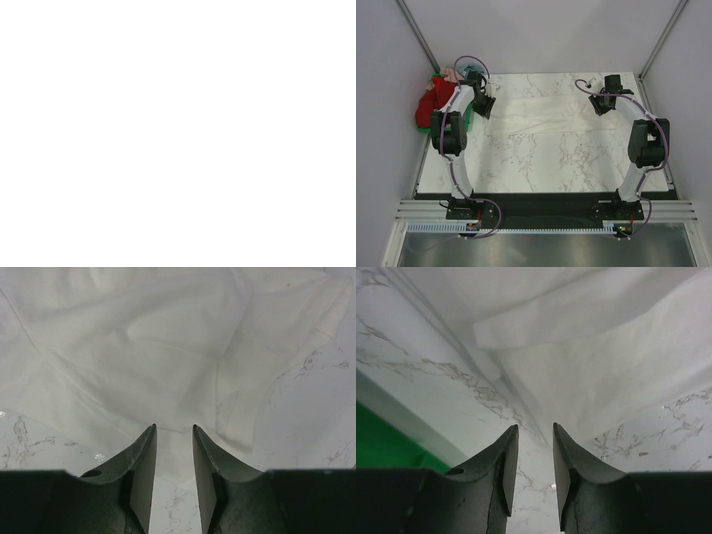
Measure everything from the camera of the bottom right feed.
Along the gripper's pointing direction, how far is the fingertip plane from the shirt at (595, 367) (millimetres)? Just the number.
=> 41
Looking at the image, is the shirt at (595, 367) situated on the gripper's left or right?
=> right
